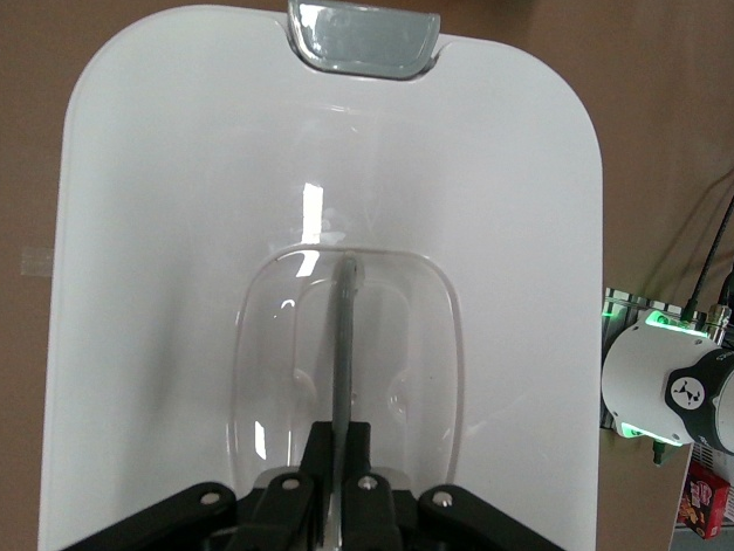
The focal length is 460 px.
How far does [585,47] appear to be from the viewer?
1.866 ft

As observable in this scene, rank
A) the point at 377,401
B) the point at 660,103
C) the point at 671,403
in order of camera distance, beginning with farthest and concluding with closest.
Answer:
1. the point at 660,103
2. the point at 671,403
3. the point at 377,401

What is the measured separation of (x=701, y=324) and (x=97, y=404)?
2.622ft

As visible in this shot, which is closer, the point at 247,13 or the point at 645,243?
the point at 247,13

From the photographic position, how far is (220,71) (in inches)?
6.99

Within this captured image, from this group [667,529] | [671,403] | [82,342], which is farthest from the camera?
[667,529]

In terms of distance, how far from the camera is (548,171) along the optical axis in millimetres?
197

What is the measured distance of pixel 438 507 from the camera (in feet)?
0.346

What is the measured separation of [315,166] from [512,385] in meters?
0.129

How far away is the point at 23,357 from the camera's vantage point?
1.246 ft

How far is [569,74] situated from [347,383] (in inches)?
21.82

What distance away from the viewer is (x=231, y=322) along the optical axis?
190 millimetres

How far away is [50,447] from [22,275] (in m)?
0.279

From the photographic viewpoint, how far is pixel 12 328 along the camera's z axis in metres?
0.375

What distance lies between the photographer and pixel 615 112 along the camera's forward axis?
595 mm

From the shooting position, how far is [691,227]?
0.669 metres

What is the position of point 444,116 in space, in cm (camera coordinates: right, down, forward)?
(3.3, -6.8, 19.3)

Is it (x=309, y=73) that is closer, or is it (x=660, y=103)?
(x=309, y=73)

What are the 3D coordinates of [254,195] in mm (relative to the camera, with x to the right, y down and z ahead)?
(-47, -33, 190)

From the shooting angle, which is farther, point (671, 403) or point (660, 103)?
point (660, 103)

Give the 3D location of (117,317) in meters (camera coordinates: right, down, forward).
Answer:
(-0.096, 0.016, 0.175)

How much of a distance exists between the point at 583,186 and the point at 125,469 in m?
0.221

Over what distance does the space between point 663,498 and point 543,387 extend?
680mm
